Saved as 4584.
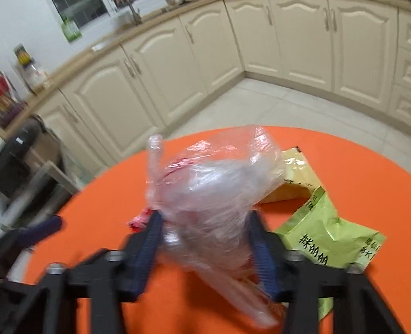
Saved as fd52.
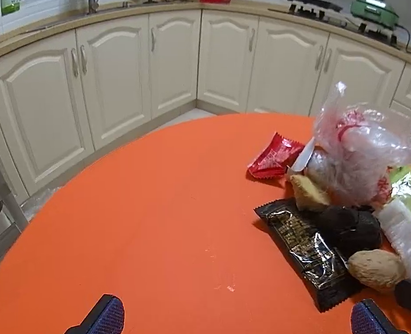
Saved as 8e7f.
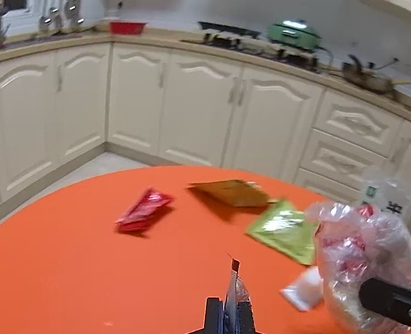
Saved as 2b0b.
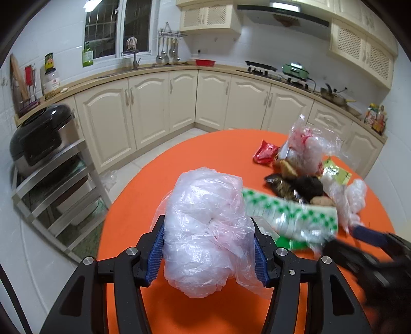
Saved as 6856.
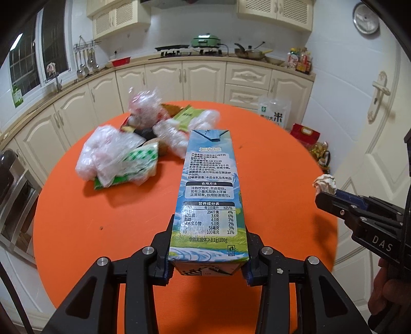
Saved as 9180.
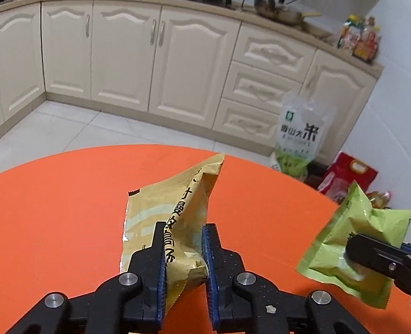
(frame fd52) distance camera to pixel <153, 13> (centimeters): 143.7
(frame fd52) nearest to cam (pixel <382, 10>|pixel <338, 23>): pixel <382, 10>
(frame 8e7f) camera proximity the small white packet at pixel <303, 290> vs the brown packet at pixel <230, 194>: small white packet
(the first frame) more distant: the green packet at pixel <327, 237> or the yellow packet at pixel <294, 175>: yellow packet
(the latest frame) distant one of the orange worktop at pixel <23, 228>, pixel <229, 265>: orange worktop at pixel <23, 228>
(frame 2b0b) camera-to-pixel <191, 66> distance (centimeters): 145.4
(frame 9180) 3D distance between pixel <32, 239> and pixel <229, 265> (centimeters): 22.5
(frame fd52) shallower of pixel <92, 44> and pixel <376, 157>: pixel <376, 157>
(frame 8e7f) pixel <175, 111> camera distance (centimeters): 188.9
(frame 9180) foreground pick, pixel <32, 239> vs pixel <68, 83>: pixel <32, 239>
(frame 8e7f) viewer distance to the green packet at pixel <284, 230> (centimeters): 46.0
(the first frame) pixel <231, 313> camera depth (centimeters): 12.9
